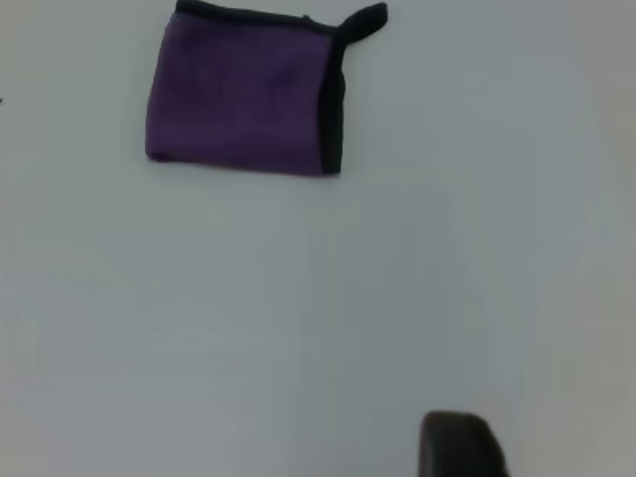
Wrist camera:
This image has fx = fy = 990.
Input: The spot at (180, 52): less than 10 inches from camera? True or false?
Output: False.
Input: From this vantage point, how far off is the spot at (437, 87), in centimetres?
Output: The spot at (437, 87) sits about 60.8 centimetres away.
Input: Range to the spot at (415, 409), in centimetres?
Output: The spot at (415, 409) sits about 50.3 centimetres away.
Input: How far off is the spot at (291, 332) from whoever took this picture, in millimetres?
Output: I'd estimate 519 millimetres.
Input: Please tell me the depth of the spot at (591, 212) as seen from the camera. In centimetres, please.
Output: About 56.9 centimetres.
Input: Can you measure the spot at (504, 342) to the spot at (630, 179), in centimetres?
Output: My estimate is 13.2 centimetres.
